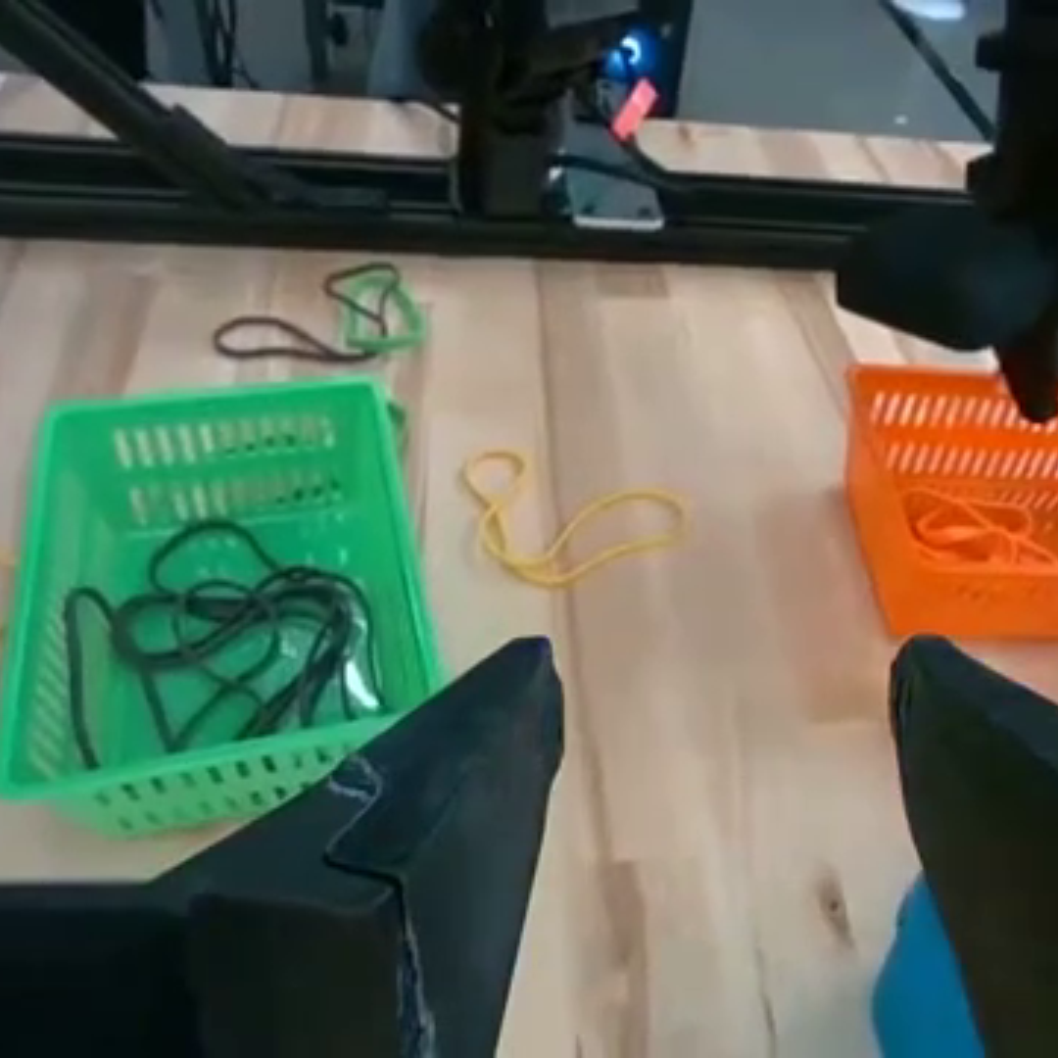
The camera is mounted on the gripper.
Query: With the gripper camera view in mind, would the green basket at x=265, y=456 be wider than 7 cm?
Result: yes
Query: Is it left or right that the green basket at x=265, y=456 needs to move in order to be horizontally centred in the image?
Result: right
